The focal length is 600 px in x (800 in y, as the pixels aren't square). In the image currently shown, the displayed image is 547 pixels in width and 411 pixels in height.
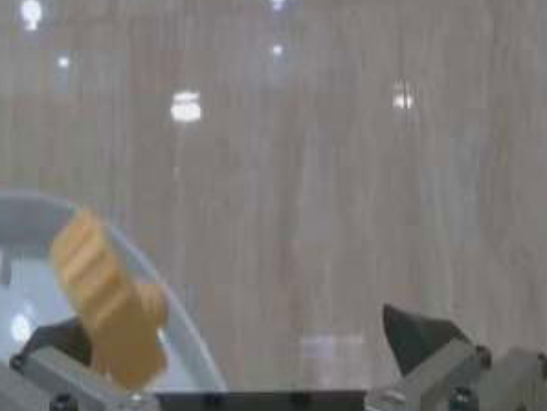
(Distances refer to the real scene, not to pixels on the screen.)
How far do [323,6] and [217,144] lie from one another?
0.162 m

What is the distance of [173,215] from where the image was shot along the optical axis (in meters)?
0.594

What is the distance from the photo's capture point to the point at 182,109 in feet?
2.019

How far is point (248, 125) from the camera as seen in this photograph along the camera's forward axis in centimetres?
61.0

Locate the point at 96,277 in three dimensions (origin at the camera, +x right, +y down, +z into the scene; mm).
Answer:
(-66, 20, 217)

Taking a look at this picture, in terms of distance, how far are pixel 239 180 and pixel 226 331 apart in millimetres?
113

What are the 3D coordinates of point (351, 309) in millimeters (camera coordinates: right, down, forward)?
(71, 72, 569)

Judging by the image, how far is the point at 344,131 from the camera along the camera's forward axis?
606 millimetres

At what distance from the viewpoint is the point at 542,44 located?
620mm

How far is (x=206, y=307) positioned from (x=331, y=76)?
220 mm

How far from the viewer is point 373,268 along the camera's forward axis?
57.6 centimetres

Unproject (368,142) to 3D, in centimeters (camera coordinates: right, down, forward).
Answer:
(9.3, -4.9, 60.3)

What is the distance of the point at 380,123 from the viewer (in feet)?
1.992

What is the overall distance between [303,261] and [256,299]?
0.176ft

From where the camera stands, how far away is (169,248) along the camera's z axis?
0.588 m

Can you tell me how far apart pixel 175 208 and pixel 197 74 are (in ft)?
0.368

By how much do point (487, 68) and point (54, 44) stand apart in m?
0.462

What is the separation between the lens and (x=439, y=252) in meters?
0.577
